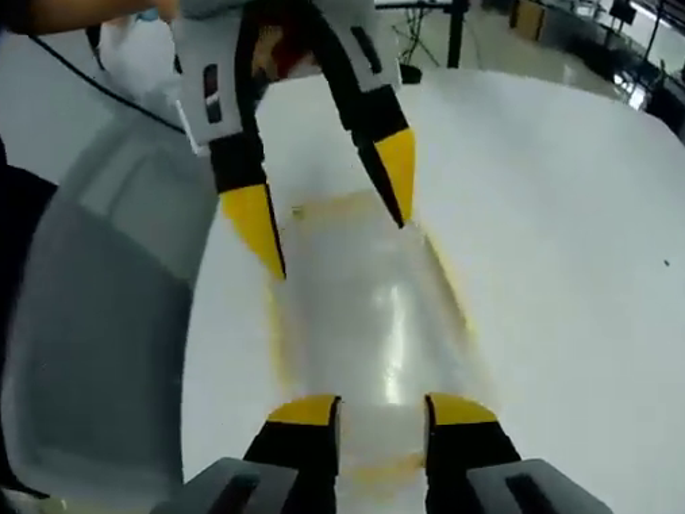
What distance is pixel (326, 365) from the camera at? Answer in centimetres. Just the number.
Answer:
21.9
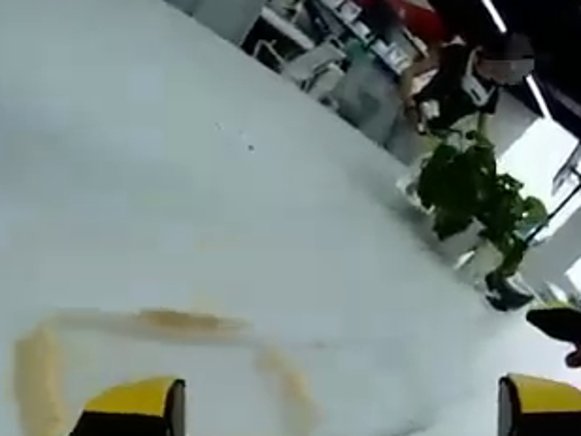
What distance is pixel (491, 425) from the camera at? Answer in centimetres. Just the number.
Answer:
44.2
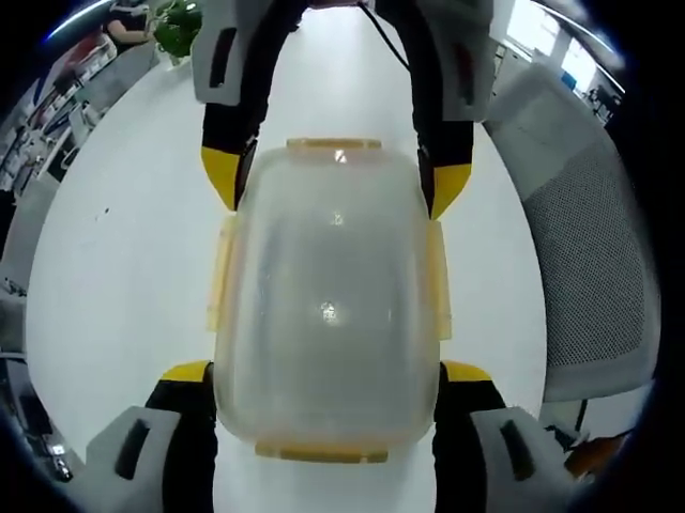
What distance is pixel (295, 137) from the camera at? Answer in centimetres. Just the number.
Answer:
23.2
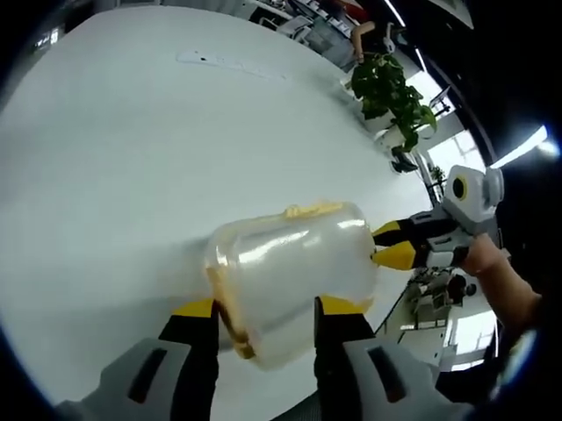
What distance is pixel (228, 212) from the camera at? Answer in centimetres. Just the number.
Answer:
19.2
